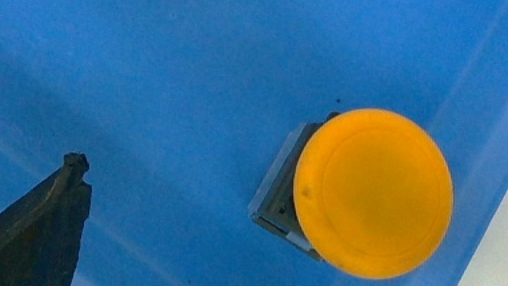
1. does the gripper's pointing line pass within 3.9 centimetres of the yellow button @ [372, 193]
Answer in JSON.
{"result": true}
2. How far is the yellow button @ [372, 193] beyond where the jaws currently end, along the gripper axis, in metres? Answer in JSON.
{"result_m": 0.012}
